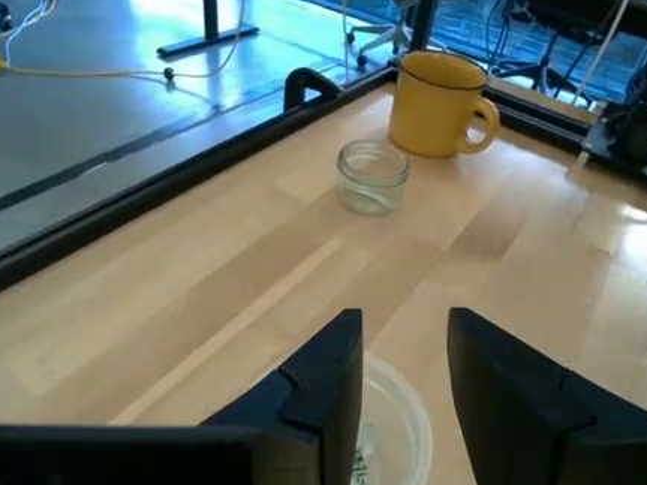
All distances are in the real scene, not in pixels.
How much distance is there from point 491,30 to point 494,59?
0.700 ft

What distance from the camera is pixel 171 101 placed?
8.174 ft

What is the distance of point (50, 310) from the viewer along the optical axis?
36.3cm

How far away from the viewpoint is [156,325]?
0.36 meters

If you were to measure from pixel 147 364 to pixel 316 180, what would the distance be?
0.884ft

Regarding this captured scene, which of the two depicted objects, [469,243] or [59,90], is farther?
[59,90]

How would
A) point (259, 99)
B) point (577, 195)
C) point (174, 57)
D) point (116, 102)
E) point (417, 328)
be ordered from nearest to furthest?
point (417, 328), point (577, 195), point (116, 102), point (259, 99), point (174, 57)

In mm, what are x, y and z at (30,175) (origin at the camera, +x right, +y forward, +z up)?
(-1123, 1919, 256)

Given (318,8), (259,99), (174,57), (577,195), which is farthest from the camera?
(318,8)

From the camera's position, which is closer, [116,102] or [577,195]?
[577,195]

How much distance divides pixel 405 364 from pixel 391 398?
2.82 inches

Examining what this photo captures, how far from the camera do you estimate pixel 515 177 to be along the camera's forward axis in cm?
58.6

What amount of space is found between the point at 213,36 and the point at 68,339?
3.07 meters

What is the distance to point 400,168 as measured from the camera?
1.634ft

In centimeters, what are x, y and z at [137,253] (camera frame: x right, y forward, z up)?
(-15.6, 41.6, -0.9)

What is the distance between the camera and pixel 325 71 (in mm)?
3001

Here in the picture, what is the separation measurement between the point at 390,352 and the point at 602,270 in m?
0.26

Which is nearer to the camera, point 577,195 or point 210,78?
point 577,195

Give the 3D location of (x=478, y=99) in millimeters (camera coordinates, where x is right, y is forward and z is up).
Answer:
(178, 546, 164)

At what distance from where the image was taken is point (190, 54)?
2936mm

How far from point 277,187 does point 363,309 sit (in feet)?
0.59

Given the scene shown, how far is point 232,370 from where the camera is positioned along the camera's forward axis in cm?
34.2

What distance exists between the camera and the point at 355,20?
11.326ft
